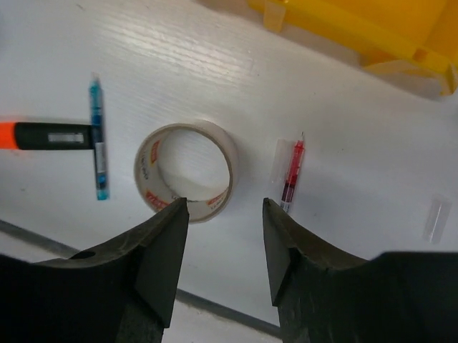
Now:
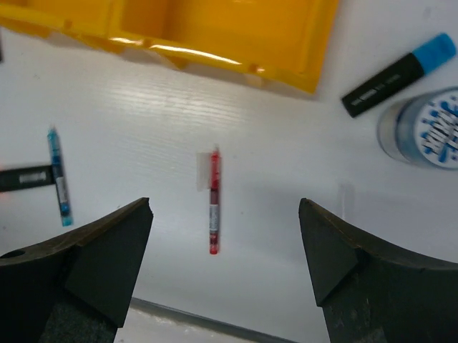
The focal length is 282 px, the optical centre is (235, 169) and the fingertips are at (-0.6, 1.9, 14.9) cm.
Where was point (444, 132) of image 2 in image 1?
out of view
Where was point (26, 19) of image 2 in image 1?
out of view
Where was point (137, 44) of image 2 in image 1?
out of view
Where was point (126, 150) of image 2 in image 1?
[188, 122]
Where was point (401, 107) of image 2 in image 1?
out of view
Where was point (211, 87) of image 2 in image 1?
[311, 61]
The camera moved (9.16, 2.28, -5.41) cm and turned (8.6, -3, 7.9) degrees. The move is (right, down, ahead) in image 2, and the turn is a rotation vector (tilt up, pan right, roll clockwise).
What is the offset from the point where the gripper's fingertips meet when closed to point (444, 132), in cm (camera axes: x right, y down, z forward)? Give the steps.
Match in image 1: out of view, so can't triangulate
Estimated depth ≈ 21.1 cm
Right of the camera ≈ 15.9 cm
Down from the camera ≈ -2.8 cm
Offset = (right, down, depth) - fingertips = (15.9, -2.8, 21.1) - (-0.6, 1.9, 14.9) = (16.5, -4.7, 6.2) cm
If I closed now, would that point be between the fingertips? no
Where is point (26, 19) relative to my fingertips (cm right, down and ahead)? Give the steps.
Match in image 1: out of view, so can't triangulate
Estimated depth ≈ 23.6 cm
Right of the camera ≈ -17.7 cm
Down from the camera ≈ -12.7 cm
Offset = (right, down, depth) - fingertips = (-17.7, -12.7, 23.6) - (-0.6, 1.9, 14.9) = (-17.1, -14.6, 8.7) cm
If I closed now, would that point be between the fingertips? no
